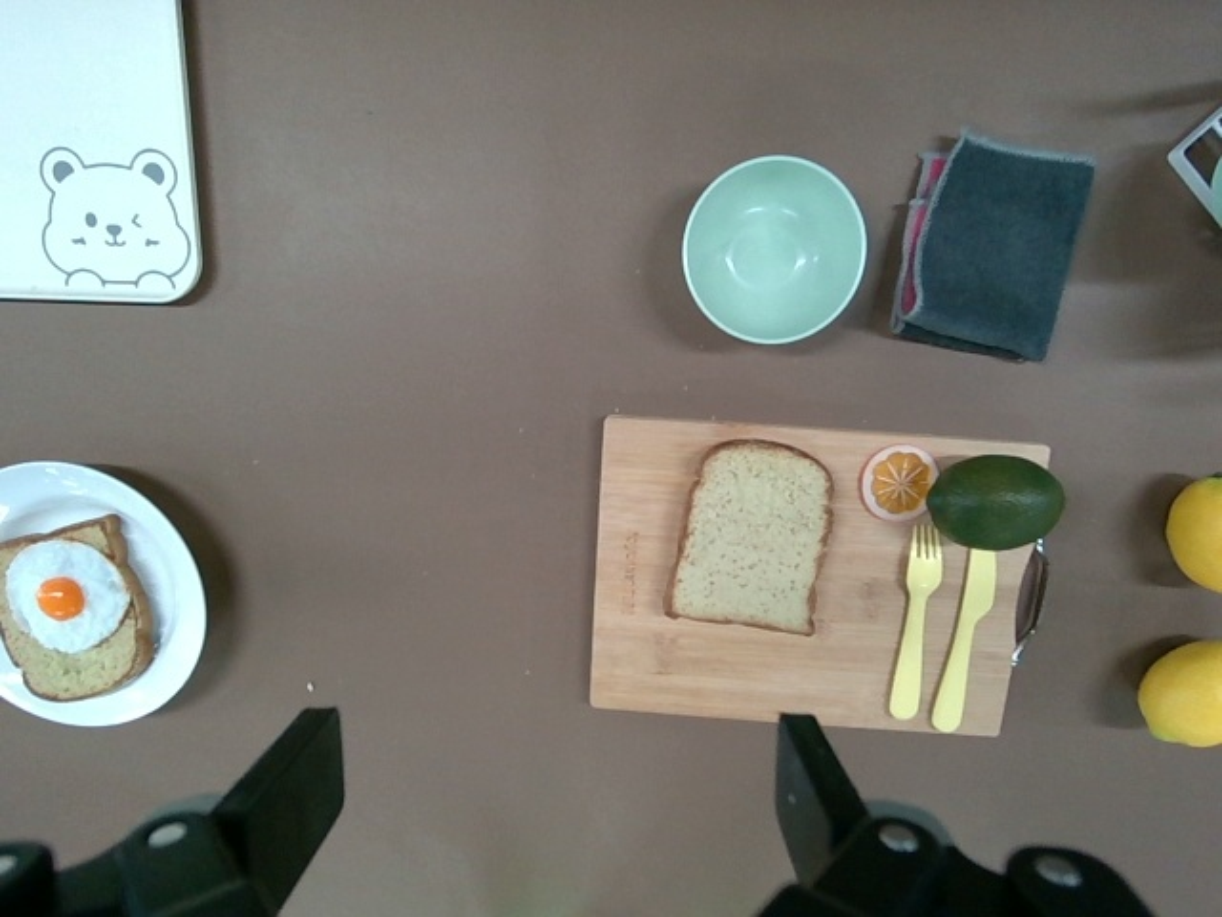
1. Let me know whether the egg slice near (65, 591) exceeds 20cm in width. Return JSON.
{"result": false}
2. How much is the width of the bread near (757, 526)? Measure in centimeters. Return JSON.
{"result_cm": 10.6}
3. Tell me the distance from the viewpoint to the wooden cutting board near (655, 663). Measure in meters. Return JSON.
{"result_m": 0.595}
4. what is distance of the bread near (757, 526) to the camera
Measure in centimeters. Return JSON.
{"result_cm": 54.9}
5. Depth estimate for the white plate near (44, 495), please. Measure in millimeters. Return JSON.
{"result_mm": 582}
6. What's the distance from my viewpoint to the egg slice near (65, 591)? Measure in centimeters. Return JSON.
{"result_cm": 56.6}
